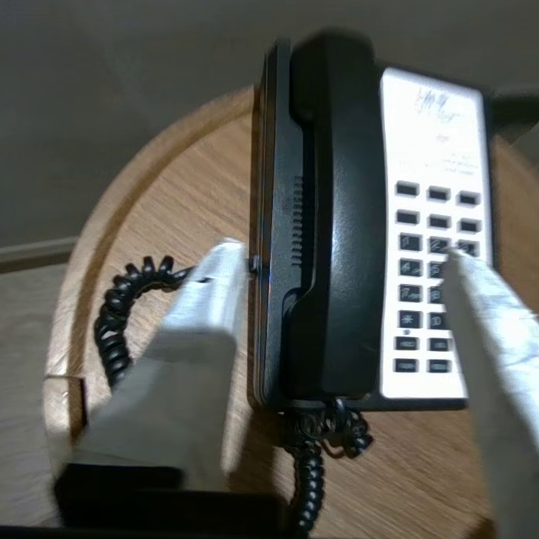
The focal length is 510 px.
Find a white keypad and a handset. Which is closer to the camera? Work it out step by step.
White keypad: at (431, 109), depth ~ 32.3 cm
Handset: at (336, 314), depth ~ 24.9 cm
Comparison: 24.9 < 32.3
Answer: handset
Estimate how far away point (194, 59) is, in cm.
43.2
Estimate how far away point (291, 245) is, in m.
0.278
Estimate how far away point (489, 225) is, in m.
0.327
